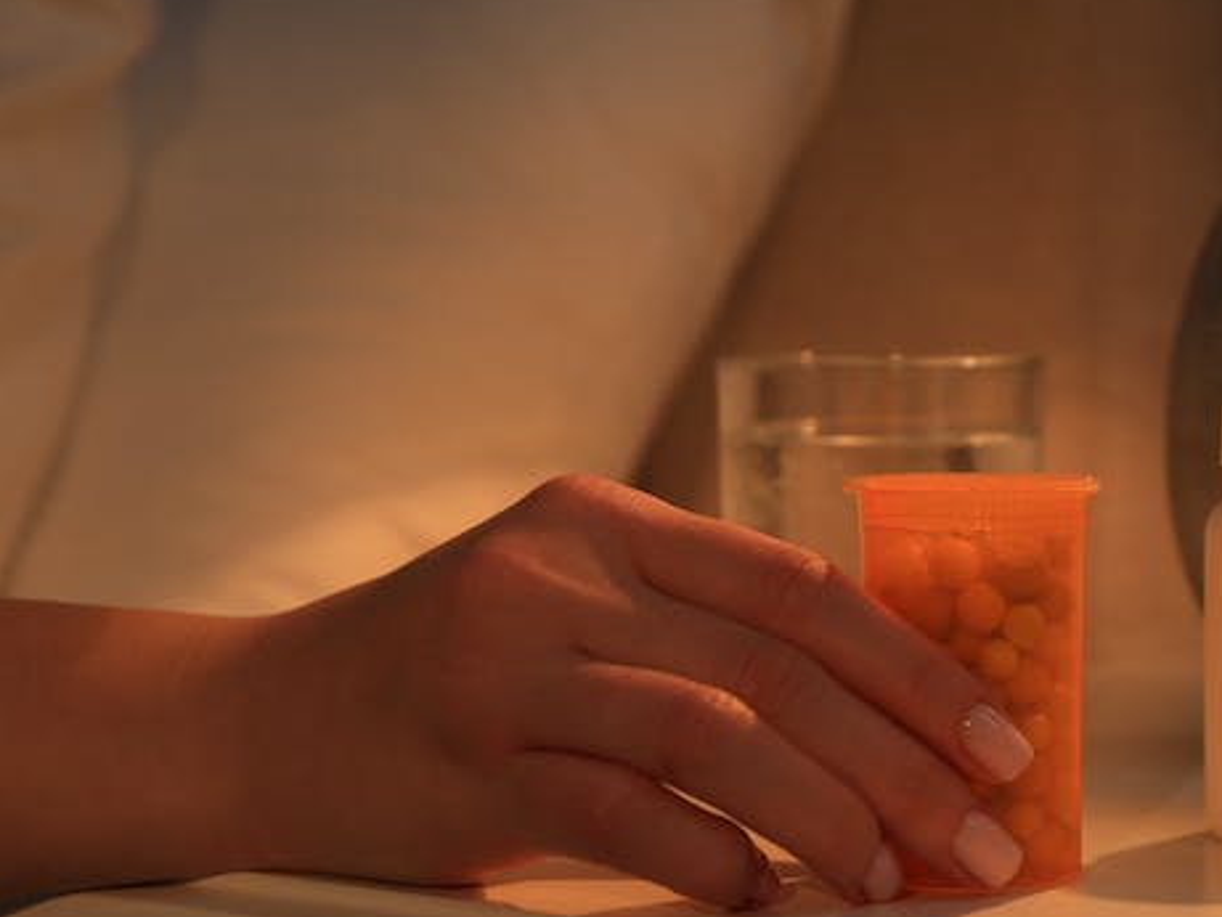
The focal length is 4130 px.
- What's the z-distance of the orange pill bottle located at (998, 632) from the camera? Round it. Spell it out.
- thirty inches
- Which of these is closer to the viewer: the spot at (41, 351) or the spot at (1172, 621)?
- the spot at (41, 351)
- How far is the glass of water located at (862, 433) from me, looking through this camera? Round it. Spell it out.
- forty inches
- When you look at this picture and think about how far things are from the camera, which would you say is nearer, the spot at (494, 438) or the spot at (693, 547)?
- the spot at (693, 547)
